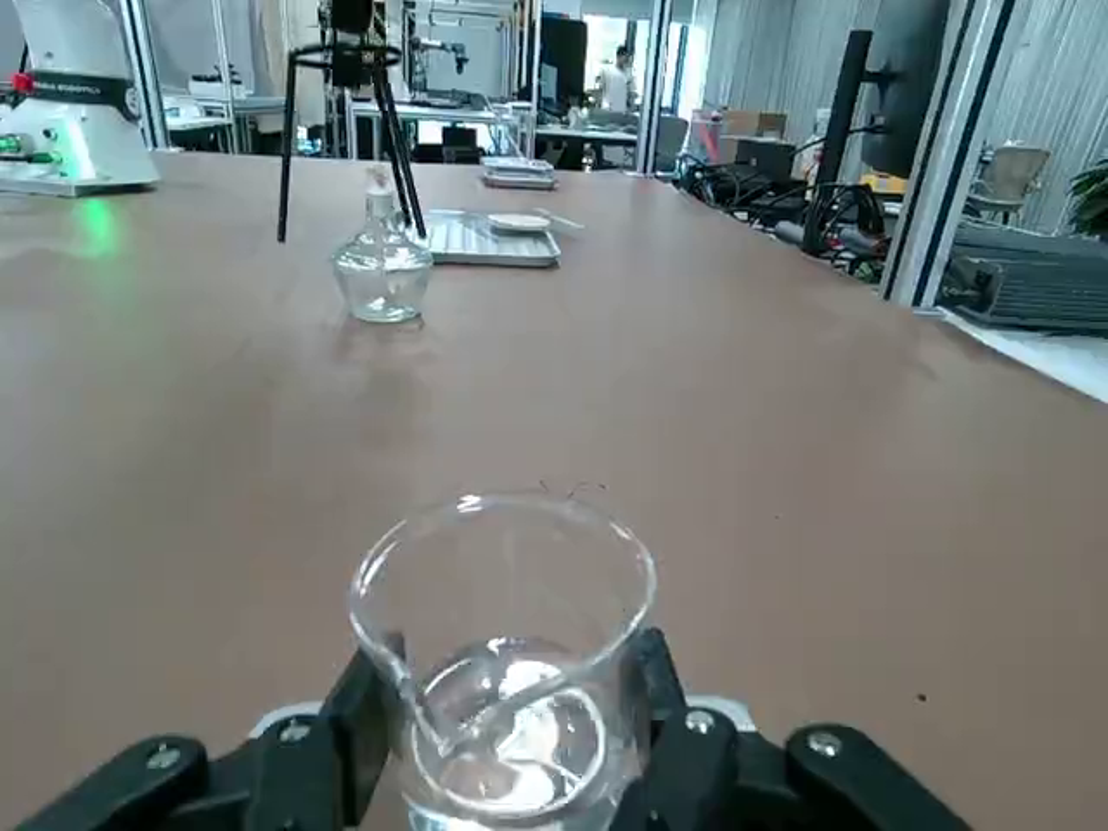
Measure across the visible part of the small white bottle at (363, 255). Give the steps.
Physical size ~ 6.2 cm
Opposite edges: (335, 270), (408, 234)
Size in pixels = sqrt((408 - 335)**2 + (270 - 234)**2) = 81 px
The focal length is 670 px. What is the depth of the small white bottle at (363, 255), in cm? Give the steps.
Depth = focal length * physical size / size in pixels = 670 * 6.2 / 81 = 51.3 cm
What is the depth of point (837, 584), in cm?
26.9
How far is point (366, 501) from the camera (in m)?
0.298
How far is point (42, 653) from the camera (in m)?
0.209
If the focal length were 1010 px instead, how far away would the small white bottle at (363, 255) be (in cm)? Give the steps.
Depth = focal length * physical size / size in pixels = 1010 * 6.2 / 81 = 77.3 cm
